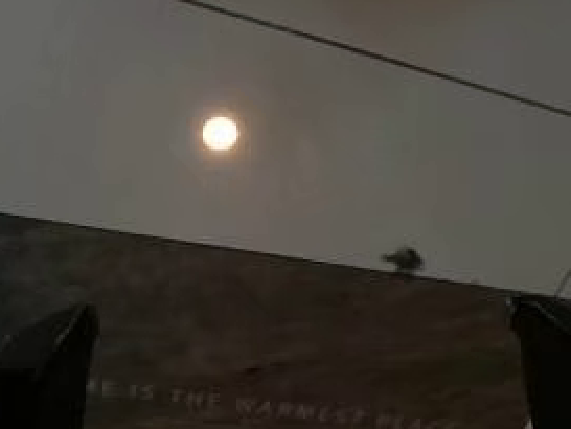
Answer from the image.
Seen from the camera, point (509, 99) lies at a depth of 65.1 centimeters.
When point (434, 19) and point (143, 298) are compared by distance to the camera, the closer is point (434, 19).
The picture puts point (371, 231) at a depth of 70.6 centimeters.
